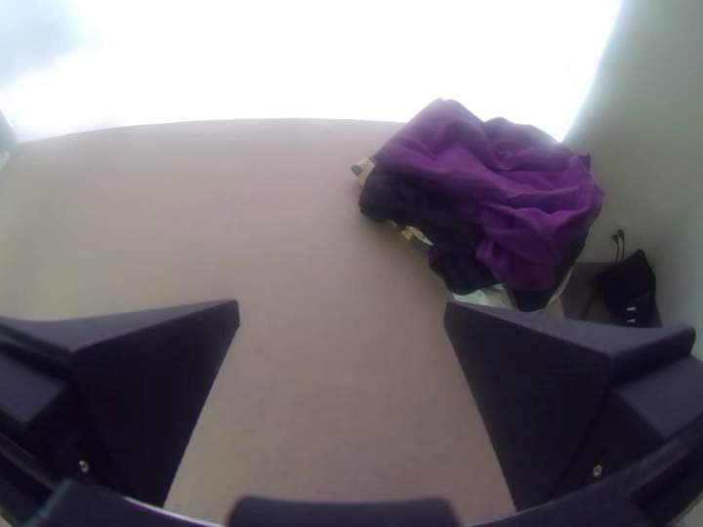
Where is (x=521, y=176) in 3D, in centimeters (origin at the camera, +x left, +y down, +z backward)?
(-18.8, -9.1, -32.6)

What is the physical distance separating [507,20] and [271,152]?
559 mm

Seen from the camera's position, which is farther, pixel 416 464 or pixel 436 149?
pixel 436 149

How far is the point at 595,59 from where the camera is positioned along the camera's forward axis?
0.523 metres

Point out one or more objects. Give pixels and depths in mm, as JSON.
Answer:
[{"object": "dark cloth", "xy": [500, 186], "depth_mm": 306}]

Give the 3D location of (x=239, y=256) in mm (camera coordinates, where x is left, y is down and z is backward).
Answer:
(137, -7, -397)

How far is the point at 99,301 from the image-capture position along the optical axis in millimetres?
348

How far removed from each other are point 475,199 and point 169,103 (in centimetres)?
79.1

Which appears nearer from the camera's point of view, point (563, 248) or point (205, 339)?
point (205, 339)

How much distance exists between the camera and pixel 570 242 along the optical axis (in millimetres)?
273

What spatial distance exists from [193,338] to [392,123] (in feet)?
1.787

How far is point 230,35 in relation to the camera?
0.566m

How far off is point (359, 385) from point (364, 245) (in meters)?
0.170

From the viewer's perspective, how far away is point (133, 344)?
55 millimetres

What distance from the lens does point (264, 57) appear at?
618mm

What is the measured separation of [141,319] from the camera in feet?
0.208

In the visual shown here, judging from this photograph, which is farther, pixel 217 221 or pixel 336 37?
pixel 336 37

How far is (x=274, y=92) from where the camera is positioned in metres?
0.698
